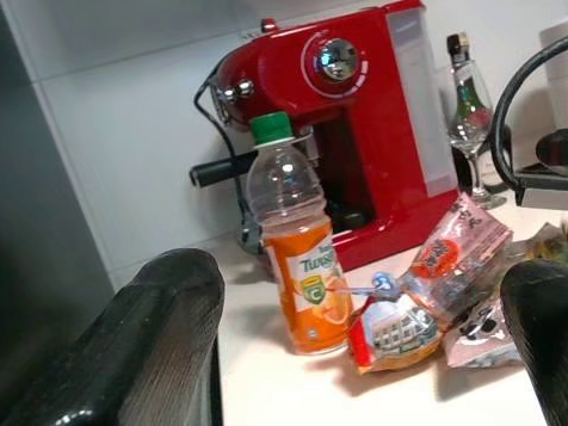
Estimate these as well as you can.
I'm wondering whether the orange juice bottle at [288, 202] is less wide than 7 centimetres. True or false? True
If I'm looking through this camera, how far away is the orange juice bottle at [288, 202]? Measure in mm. ~353 millimetres
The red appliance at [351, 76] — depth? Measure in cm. ~52.5 centimetres
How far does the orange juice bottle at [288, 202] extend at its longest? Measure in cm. ~18.0 centimetres
